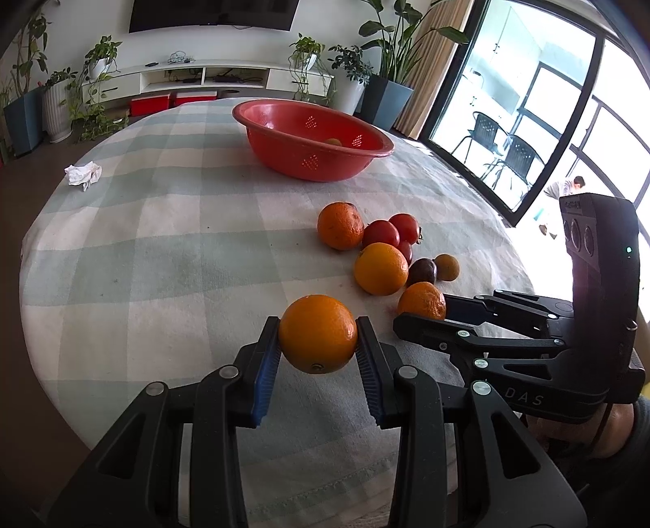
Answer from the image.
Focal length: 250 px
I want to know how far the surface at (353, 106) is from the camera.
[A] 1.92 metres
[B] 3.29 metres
[A]
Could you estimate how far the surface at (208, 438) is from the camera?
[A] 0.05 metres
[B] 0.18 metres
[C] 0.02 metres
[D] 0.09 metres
[A]
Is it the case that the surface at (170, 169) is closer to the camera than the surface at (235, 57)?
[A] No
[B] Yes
[B]
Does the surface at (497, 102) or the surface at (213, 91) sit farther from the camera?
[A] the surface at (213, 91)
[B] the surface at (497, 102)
[B]
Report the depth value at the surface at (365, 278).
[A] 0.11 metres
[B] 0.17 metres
[B]
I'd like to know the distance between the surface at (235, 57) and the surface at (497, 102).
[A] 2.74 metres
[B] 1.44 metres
[A]
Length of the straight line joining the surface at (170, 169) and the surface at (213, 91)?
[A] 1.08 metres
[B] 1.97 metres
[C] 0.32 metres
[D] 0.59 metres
[B]
